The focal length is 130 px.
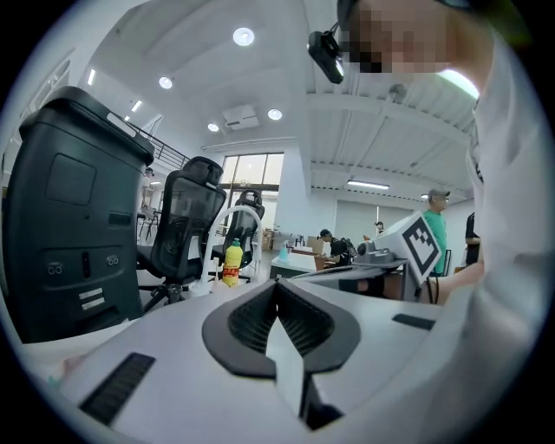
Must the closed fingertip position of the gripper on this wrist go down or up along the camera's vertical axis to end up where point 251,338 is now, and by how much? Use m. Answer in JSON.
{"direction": "down", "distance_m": 0.026}

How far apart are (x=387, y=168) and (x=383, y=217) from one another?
2.373 metres

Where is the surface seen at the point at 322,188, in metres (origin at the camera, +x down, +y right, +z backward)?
(-1.109, 1.720, -4.588)

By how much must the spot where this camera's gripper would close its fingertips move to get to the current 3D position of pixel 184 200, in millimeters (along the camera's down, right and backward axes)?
(-159, -547, -565)

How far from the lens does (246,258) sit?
1.333 meters

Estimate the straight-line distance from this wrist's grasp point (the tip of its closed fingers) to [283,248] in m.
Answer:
1.239

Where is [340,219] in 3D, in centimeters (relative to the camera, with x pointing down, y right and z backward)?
(4.6, 236.5, -446.4)

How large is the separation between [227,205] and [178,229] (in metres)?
5.141

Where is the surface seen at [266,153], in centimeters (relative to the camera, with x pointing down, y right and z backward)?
(-287.9, -38.8, -535.2)

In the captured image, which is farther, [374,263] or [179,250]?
[179,250]

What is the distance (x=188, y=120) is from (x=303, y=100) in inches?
214.96

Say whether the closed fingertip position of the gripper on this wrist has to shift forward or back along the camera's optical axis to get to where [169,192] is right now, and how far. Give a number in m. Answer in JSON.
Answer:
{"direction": "forward", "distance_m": 0.459}

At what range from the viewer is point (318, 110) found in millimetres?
1547

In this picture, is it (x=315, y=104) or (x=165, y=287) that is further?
(x=315, y=104)

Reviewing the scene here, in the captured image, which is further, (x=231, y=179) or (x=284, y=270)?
(x=231, y=179)

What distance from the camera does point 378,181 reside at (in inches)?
114.05

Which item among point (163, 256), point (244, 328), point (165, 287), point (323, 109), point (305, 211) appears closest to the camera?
point (244, 328)

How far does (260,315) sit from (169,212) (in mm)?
781

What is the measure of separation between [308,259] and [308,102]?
1.956 meters

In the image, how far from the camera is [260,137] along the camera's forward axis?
4571 millimetres

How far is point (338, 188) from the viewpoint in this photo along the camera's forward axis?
14.145 feet

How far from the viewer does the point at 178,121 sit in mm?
3662

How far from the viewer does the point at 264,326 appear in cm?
8.4

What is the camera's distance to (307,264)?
116.7cm

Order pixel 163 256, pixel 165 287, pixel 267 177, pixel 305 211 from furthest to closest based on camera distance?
pixel 267 177
pixel 305 211
pixel 163 256
pixel 165 287

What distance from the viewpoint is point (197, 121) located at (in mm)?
4330

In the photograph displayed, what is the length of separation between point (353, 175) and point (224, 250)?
134.99 inches
